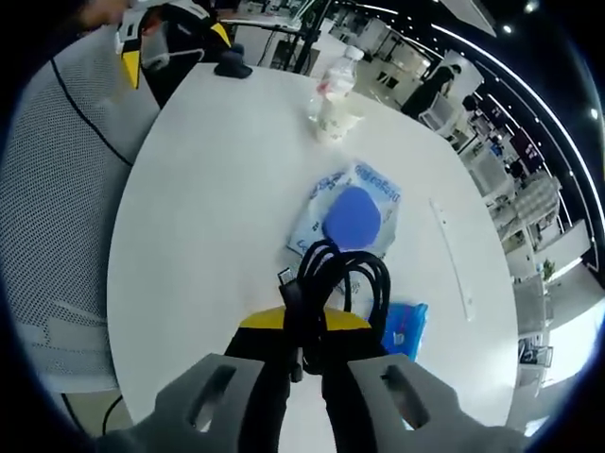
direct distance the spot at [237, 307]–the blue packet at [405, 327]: 0.191m
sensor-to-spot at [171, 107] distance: 0.263m
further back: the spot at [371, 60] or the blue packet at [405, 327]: the spot at [371, 60]
